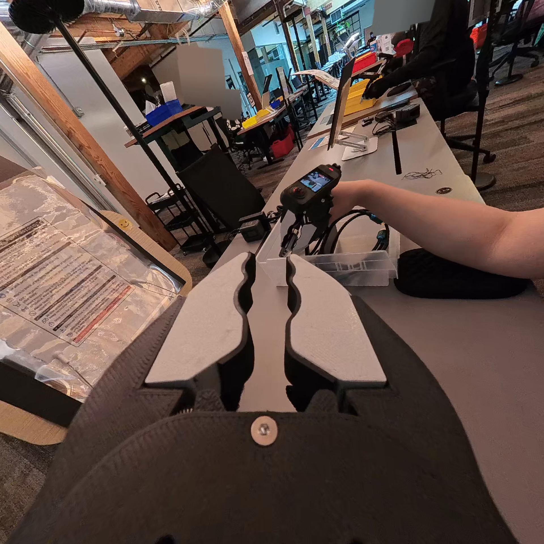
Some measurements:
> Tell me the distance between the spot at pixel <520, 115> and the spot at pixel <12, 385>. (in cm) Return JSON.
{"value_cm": 362.9}
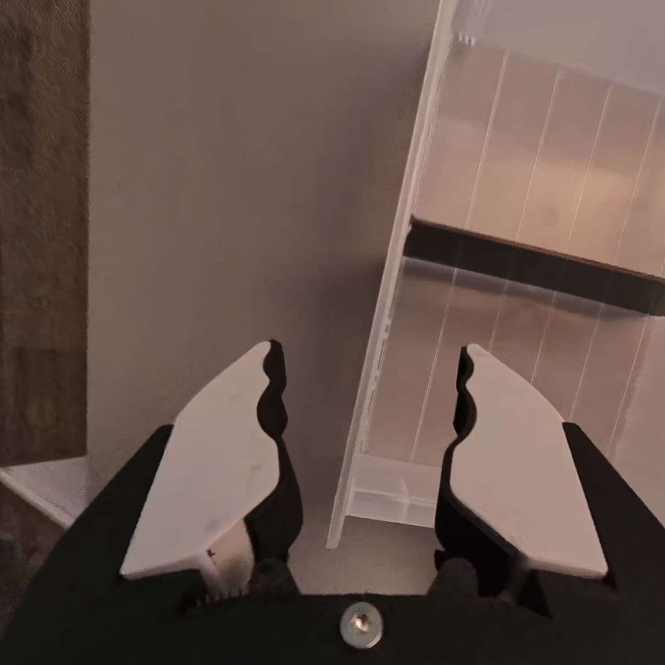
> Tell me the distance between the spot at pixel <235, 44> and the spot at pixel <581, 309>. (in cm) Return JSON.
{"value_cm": 26.2}
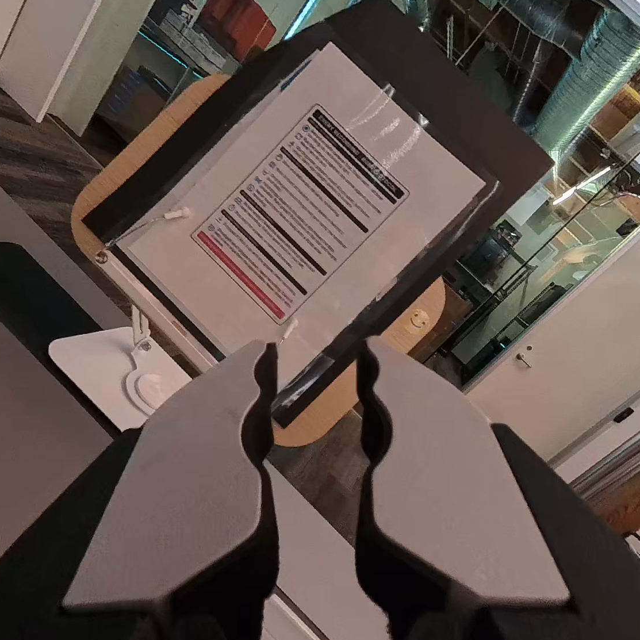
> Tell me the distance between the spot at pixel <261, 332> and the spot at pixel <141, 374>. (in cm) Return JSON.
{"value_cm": 21.0}
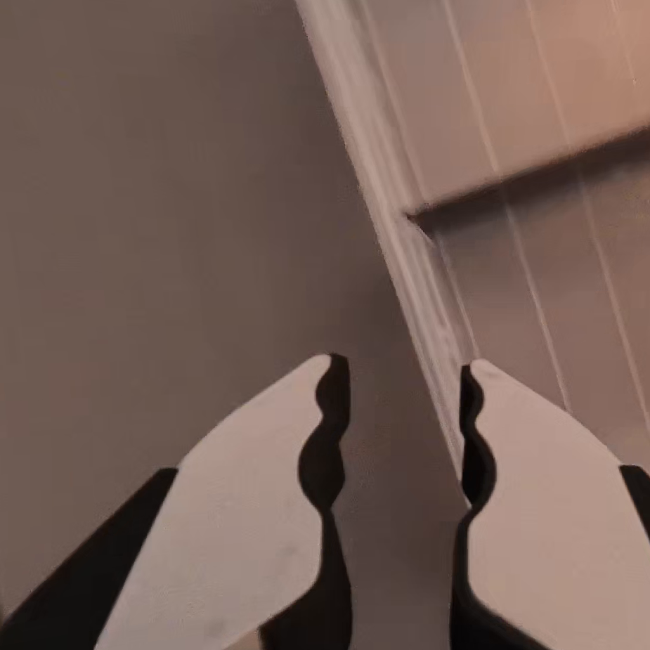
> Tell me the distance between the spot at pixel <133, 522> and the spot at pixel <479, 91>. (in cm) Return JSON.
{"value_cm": 25.0}
